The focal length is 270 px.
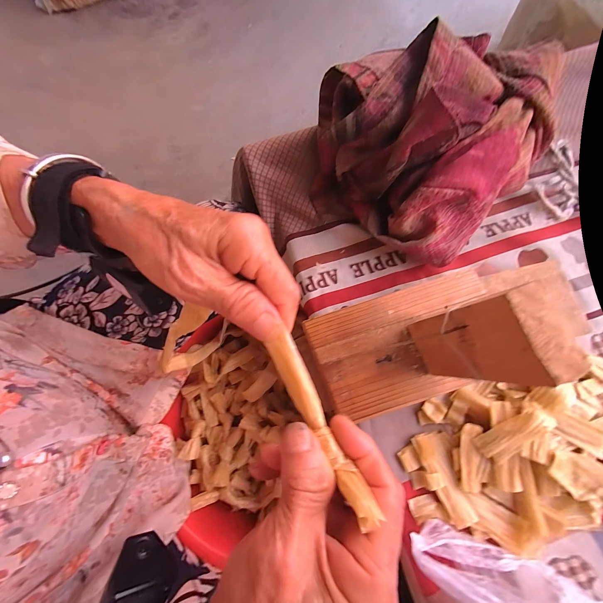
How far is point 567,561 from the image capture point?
0.723 ft

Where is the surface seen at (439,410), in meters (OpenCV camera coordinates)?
(0.122, 0.097, 0.240)

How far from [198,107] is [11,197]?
819 mm

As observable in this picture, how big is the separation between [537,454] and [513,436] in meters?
0.026

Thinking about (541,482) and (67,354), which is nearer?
(541,482)

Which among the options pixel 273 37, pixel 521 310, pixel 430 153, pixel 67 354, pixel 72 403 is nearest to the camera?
pixel 521 310

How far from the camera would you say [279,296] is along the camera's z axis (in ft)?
0.483

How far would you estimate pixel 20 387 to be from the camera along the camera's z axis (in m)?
0.225

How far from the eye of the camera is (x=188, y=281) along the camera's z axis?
5.14 inches

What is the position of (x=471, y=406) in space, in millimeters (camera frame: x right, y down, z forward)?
(149, 92, 236)

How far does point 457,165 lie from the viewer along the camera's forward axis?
212 millimetres

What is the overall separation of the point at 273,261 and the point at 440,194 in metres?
0.161

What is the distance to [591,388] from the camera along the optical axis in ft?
0.777

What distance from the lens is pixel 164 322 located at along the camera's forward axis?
292 mm

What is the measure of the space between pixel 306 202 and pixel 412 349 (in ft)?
0.572

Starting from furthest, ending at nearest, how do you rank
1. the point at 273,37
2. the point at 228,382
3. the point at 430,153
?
the point at 273,37
the point at 228,382
the point at 430,153

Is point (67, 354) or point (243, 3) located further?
point (243, 3)

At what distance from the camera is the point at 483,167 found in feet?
0.709

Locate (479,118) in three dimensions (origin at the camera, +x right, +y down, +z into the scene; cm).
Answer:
(13.9, -14.3, 21.2)

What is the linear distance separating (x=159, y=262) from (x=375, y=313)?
161mm

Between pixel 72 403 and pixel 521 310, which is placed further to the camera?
pixel 72 403

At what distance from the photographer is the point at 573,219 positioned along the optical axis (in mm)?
286

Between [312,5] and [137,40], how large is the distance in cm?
58.2
